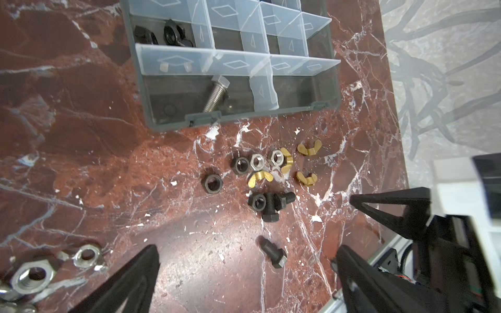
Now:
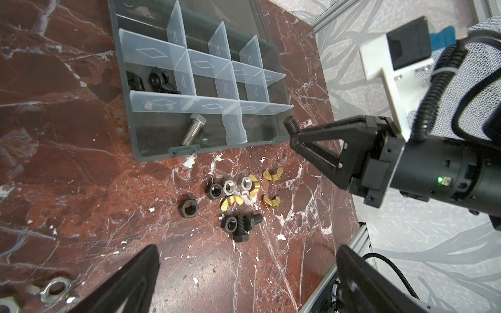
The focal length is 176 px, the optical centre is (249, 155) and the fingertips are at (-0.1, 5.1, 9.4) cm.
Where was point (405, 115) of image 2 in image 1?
out of view
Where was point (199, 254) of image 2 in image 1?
[225, 231]
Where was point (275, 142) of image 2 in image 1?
[313, 109]
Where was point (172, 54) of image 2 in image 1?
[189, 1]
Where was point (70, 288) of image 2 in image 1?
[99, 256]
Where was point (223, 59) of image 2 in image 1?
[249, 1]
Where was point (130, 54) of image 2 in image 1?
[139, 3]
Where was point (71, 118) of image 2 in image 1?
[84, 84]
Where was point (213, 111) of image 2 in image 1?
[238, 71]
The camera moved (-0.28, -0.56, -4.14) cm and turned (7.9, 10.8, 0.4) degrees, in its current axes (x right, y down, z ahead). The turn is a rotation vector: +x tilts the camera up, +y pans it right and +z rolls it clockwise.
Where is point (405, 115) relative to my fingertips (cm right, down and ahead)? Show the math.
Match in image 1: out of view, so can't triangulate
Depth by eye ≈ 15.5 cm
Right of the camera = (x - centre x) * depth / focal length = (405 - 249) * 15.5 / 176 = 13.7 cm
Down from the camera = (y - centre y) * depth / focal length = (115 - 155) * 15.5 / 176 = -3.5 cm
Offset = (right, down, depth) - fingertips = (13.7, -3.5, 15.5) - (-0.1, 5.1, 9.4) = (13.8, -8.6, 6.1) cm
If I closed now, would that point be between the fingertips? no
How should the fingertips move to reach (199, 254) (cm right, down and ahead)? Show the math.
Match in image 1: (225, 231)
Lens distortion: small, but non-square pixels can throw off triangulation
Depth by eye ≈ 25.8 cm
Right of the camera ≈ -7.3 cm
Down from the camera ≈ 13.6 cm
Offset = (right, down, depth) - fingertips = (-7.3, 13.6, 25.8) - (-0.1, 5.1, 9.4) = (-7.2, 8.5, 16.4) cm
If I closed now, would that point be between the fingertips? no
